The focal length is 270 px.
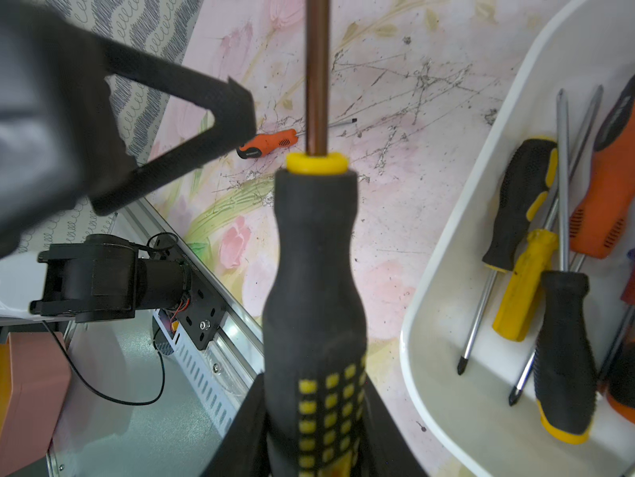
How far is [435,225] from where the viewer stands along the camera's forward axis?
22.6 centimetres

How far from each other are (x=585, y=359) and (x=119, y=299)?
398mm

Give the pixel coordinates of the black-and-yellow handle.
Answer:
[314,268]

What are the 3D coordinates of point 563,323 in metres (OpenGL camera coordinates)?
(0.140, -0.045, -0.158)

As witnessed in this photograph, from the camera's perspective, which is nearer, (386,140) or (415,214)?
(415,214)

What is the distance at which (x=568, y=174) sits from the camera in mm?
179

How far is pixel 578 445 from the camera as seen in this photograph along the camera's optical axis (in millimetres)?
166

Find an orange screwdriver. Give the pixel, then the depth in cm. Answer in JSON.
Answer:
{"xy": [269, 142], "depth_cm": 31.7}

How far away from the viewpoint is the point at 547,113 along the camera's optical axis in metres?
0.19

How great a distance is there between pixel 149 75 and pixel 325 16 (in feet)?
0.24

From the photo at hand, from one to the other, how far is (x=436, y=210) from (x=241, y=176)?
0.25 meters

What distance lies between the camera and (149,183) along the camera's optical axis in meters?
0.10

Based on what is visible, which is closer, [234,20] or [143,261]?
[143,261]

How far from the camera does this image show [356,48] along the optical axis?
0.29m

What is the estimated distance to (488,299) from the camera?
194 millimetres

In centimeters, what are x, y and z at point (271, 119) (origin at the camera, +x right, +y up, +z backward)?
(-6.0, 14.5, -34.4)

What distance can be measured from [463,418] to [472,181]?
0.13 m

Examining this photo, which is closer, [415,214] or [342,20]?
[415,214]

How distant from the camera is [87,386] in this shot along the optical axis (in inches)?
19.79
